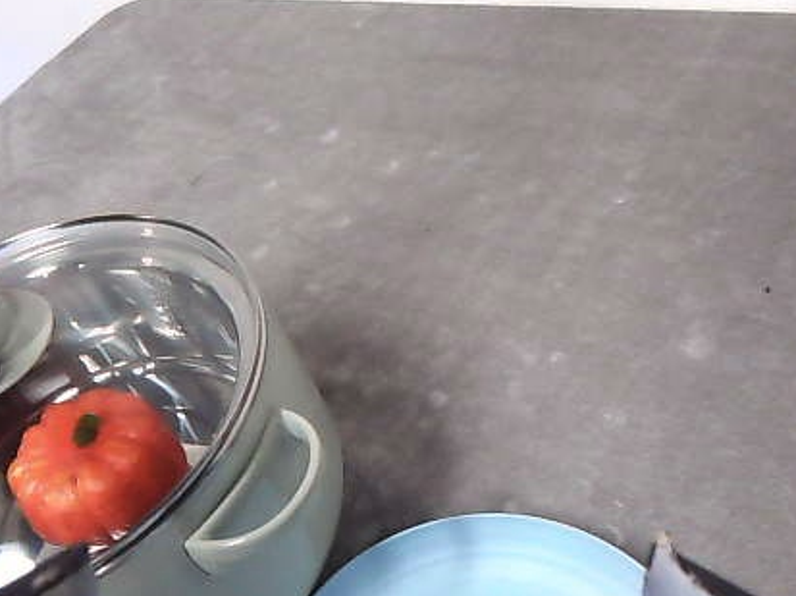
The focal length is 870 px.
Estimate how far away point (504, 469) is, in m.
0.467
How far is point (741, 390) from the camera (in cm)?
45.9
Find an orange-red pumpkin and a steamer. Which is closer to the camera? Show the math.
Orange-red pumpkin: at (91, 469), depth ≈ 40.1 cm
Steamer: at (224, 539), depth ≈ 34.7 cm
Comparison: 34.7 < 40.1
Answer: steamer
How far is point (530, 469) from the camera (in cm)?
46.3
